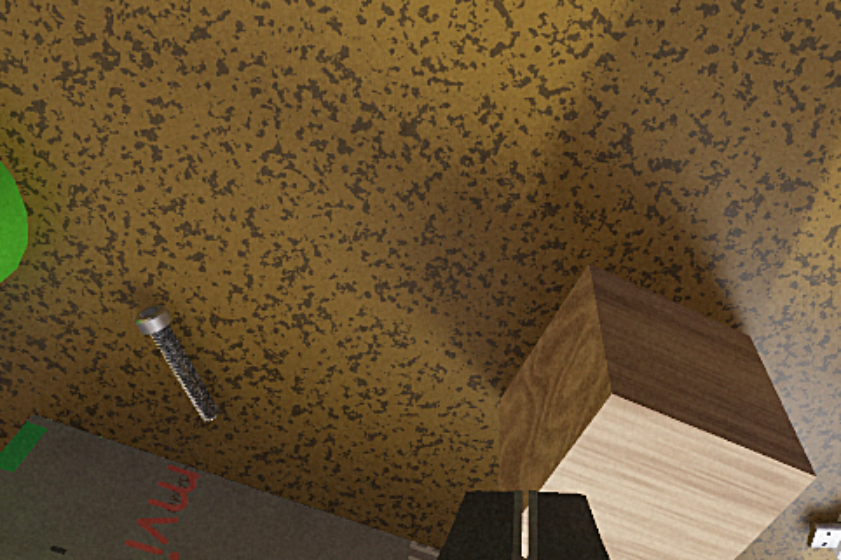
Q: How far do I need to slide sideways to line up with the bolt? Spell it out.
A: Left by seven centimetres
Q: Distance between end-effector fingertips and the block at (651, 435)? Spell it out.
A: Two centimetres
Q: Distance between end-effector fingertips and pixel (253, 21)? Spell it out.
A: Nine centimetres
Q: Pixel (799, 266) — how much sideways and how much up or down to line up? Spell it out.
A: Right by five centimetres and up by two centimetres
